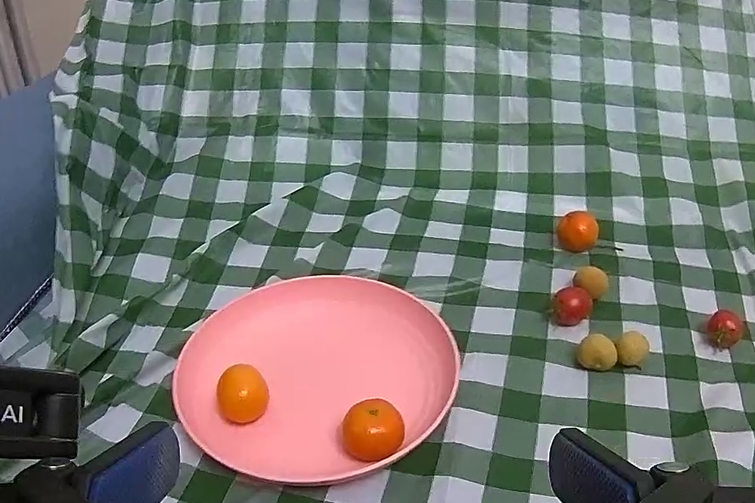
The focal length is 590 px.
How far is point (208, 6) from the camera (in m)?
0.628
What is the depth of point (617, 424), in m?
0.364
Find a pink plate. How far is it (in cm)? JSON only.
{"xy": [325, 317], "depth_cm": 46.1}
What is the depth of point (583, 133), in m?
0.583
